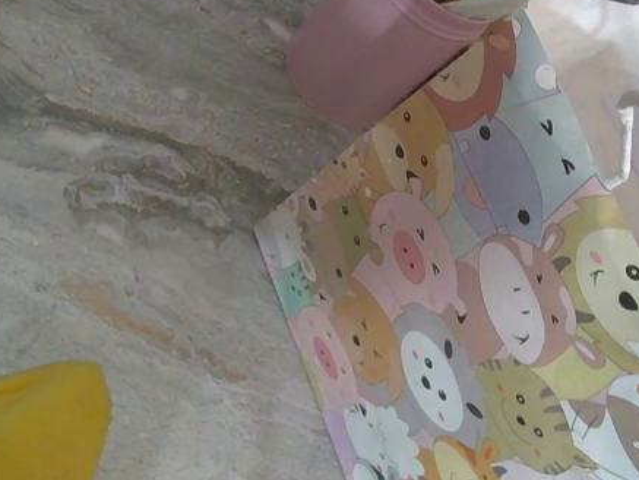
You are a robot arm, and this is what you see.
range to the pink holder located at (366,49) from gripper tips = 34.3 cm
